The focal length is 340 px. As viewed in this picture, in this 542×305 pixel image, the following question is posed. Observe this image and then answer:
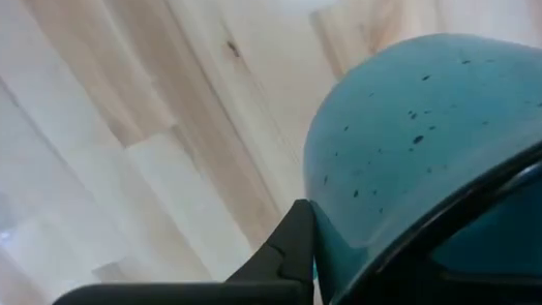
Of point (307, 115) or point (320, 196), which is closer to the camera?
point (320, 196)

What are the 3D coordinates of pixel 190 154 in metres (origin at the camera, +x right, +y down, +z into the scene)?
(-0.057, 0.002, 0.244)

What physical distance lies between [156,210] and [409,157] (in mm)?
229

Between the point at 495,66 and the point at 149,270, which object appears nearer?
the point at 495,66

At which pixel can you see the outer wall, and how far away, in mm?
(387, 173), 73 mm

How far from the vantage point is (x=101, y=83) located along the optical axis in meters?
0.225

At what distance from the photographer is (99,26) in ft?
0.695

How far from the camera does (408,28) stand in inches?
8.33

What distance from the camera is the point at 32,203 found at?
0.259m

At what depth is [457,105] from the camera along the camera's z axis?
0.072 metres

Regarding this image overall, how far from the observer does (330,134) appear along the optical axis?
4.06 inches

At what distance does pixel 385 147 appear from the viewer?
0.258ft

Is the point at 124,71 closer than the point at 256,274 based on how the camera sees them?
No

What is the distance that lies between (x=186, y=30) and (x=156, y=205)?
0.131 meters

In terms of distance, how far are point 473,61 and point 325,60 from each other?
14.1 cm

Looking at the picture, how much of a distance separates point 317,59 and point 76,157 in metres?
0.184

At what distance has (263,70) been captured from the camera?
0.222 m

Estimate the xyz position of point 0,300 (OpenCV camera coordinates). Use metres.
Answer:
(-0.233, 0.127, 0.296)
